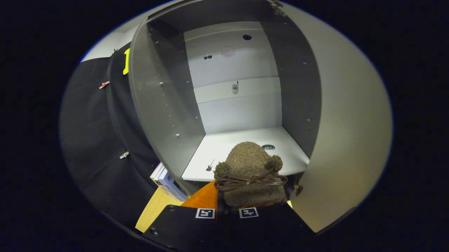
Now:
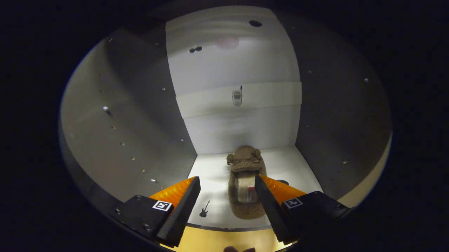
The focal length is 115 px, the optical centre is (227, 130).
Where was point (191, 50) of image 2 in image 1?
[204, 57]
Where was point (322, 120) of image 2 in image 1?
[292, 98]
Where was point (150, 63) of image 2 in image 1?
[179, 64]
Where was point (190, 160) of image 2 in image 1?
[201, 134]
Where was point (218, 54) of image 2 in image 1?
[222, 61]
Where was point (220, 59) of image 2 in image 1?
[223, 64]
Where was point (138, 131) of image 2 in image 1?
[174, 101]
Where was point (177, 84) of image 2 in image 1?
[195, 80]
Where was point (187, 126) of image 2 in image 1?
[200, 109]
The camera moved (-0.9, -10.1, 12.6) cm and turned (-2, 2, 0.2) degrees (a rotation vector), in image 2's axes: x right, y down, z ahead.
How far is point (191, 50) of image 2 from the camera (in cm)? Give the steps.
Same point in image 1: (204, 57)
Lens distortion: too large to triangulate
Depth ≈ 20.5 cm
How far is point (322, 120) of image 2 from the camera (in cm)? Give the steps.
Same point in image 1: (292, 98)
Lens distortion: too large to triangulate
Depth ≈ 18.5 cm
